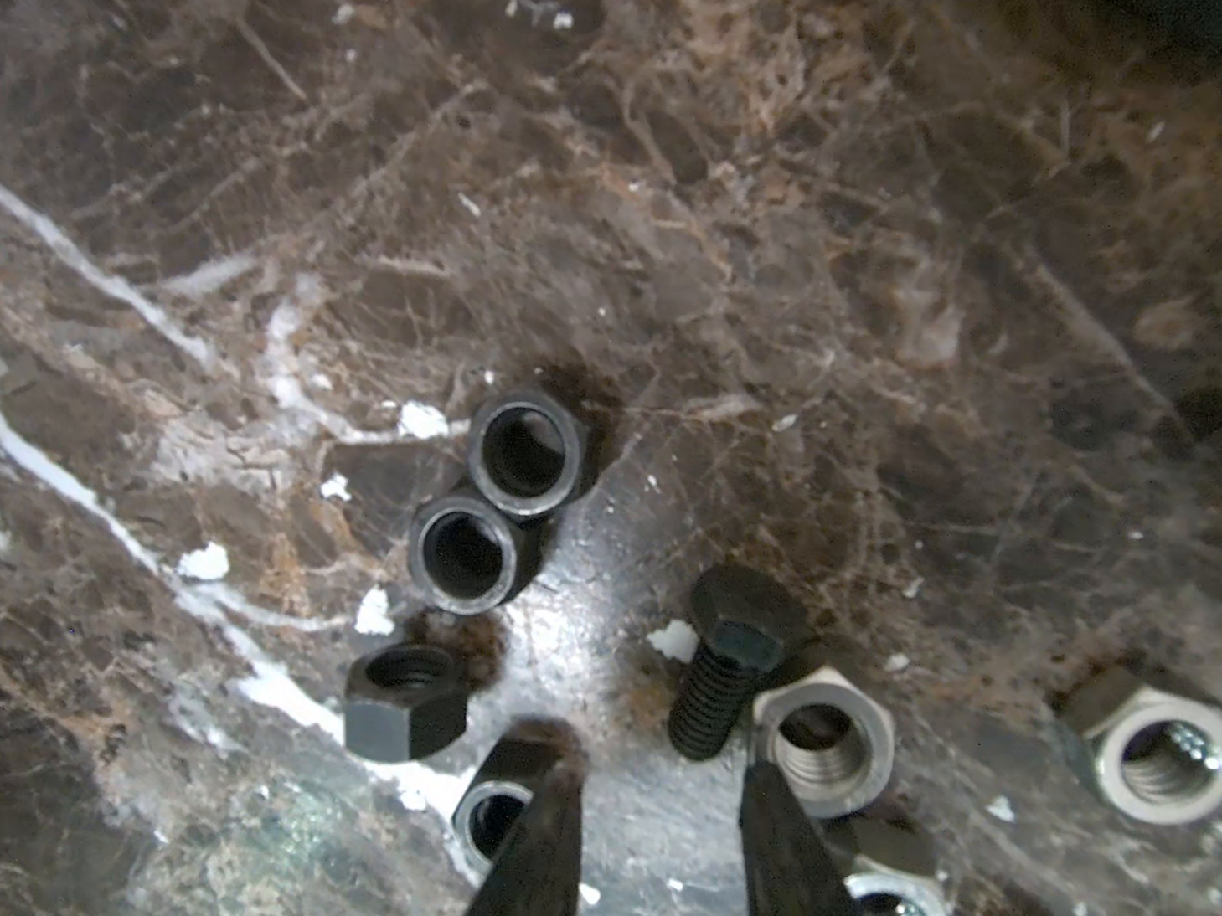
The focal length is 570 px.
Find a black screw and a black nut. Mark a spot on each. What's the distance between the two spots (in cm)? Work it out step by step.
Black screw: at (750, 618), depth ≈ 8.9 cm
Black nut: at (404, 684), depth ≈ 10.3 cm
Difference across the image ≈ 6.2 cm
Depth difference = 10.3 - 8.9 = 1.4 cm
Total distance = sqrt(difference across the image^2 + depth difference^2) = sqrt(6.2^2 + 1.4^2) = 6.4 cm
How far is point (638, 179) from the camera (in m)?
0.10
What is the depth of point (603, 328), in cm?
10.3
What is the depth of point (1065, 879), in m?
0.11
